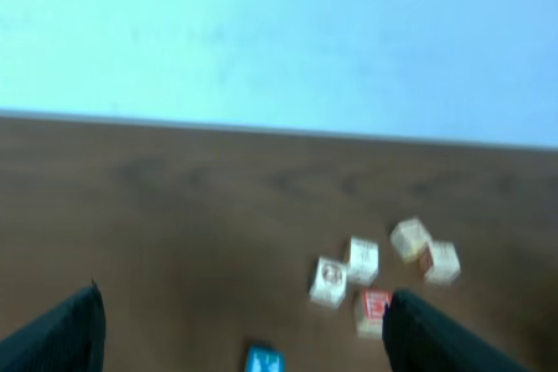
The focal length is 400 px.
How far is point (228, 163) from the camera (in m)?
0.538
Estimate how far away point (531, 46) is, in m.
0.504
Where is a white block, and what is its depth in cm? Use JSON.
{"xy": [326, 292], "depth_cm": 40.7}
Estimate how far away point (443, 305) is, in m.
0.434
